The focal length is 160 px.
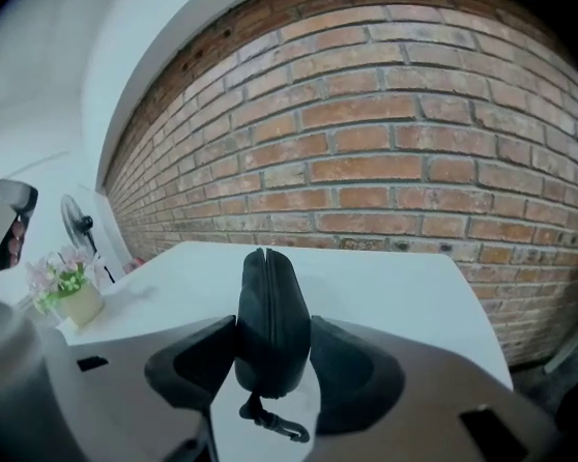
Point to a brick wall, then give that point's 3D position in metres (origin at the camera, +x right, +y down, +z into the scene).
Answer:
(389, 148), at (0.199, -0.162, 0.266)

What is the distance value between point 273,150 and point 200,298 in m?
0.360

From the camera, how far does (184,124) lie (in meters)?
0.424

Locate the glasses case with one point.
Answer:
(270, 315)

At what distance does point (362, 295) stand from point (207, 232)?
575mm

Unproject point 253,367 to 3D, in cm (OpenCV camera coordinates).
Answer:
(-2.2, 9.2, 8.2)

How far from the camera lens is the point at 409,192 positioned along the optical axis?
28.0 centimetres

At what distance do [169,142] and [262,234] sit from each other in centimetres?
54.3

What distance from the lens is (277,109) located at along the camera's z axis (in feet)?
1.031

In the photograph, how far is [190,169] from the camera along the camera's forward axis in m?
0.489

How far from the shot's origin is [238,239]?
20.43 inches

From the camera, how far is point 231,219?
1.625 feet

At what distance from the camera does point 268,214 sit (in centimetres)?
43.3

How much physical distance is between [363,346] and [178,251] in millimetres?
581

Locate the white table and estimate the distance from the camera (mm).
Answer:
(379, 271), 244 mm

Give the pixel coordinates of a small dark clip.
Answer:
(282, 423)

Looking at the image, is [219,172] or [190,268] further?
[219,172]

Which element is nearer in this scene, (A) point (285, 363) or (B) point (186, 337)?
(B) point (186, 337)

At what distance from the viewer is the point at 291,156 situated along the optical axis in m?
0.348

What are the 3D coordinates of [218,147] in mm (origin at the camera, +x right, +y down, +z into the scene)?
(-207, -253, 412)
